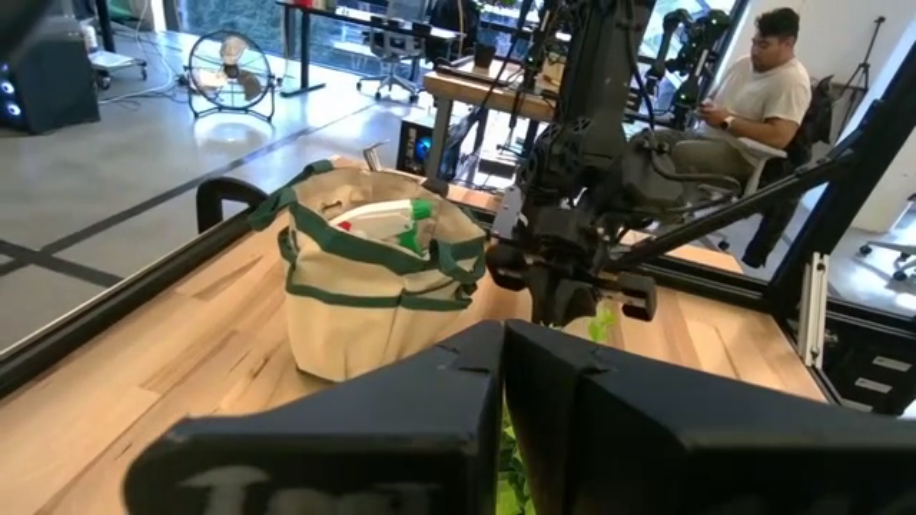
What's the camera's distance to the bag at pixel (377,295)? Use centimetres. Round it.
Somewhere near 36 cm.
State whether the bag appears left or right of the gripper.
Going by the photo, left.
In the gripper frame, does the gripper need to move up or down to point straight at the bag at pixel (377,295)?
The gripper should go down.
